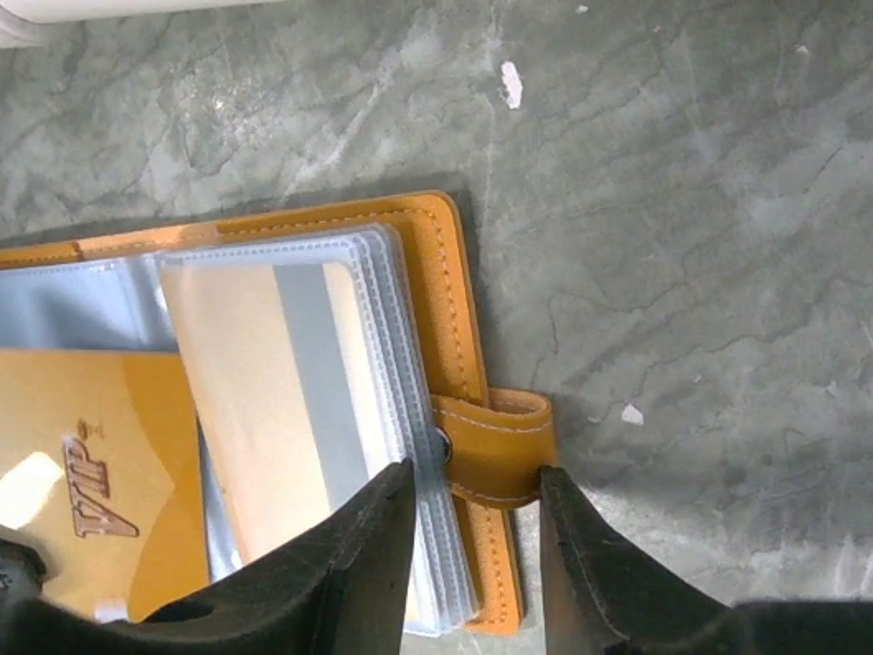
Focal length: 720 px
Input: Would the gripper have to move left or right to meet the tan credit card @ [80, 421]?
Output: My answer: left.
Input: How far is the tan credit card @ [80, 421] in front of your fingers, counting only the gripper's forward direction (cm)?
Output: Roughly 2.4 cm.
